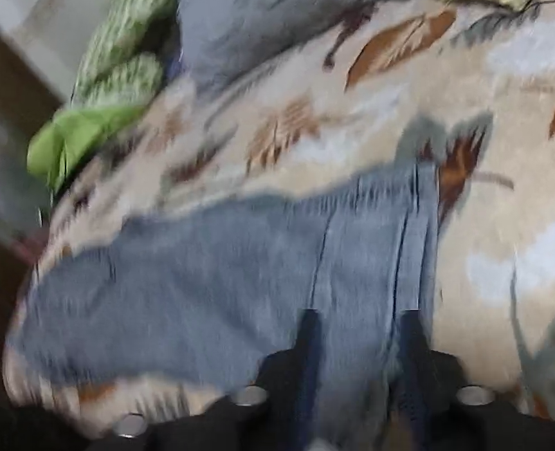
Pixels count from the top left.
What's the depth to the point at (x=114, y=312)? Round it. 17 inches
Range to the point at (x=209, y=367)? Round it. 12 inches
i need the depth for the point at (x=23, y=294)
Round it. 31 inches
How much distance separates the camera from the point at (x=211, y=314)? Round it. 13 inches
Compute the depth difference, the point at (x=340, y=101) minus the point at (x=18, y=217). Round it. -29 inches
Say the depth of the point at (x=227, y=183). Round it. 18 inches
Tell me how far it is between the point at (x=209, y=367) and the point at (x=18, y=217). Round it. 49 inches
